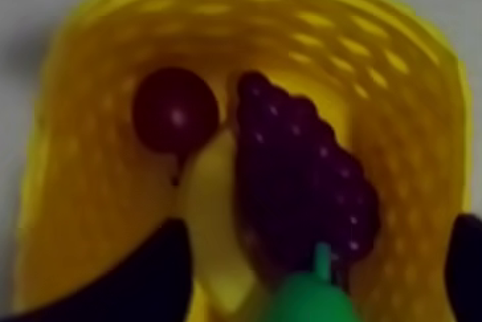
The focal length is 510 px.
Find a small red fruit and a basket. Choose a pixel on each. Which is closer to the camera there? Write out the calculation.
Small red fruit: pixel (172, 110), depth ≈ 28.7 cm
Basket: pixel (421, 111), depth ≈ 25.2 cm
Compare the depths: 25.2 < 28.7
Answer: basket
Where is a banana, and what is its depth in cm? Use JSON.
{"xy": [212, 210], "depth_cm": 27.8}
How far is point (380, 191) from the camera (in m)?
0.278
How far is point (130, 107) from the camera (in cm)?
28.7
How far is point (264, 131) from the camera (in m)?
0.269
